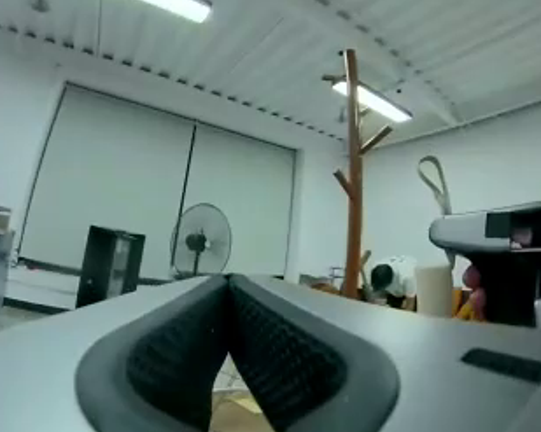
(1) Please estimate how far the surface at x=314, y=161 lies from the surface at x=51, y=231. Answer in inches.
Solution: About 181.6in, straight-line.
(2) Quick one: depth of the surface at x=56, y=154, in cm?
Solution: The camera is 280.9cm from the surface at x=56, y=154.
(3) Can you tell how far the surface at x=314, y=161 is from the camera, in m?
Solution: 5.190m, roughly.
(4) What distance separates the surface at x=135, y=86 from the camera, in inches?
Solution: It's 126.0in away.
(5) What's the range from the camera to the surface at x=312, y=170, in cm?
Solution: Looks like 517.2cm.
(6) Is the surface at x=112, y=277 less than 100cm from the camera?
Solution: no
